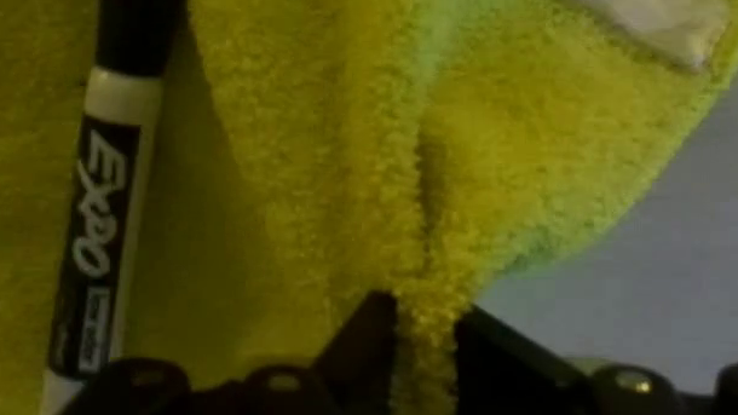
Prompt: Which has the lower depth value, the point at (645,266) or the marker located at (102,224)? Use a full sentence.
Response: From the camera's viewpoint, the closer of the point at (645,266) and the marker located at (102,224) is the marker located at (102,224).

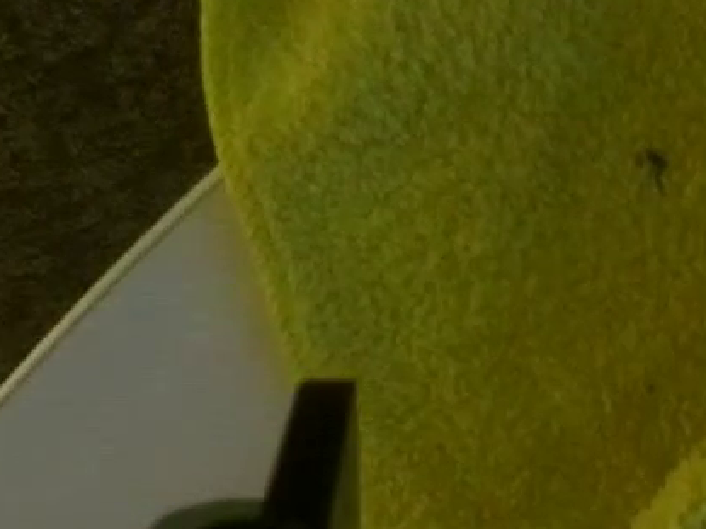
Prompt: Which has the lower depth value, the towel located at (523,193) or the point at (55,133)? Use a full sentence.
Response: From the camera's viewpoint, the closer of the towel located at (523,193) and the point at (55,133) is the towel located at (523,193).

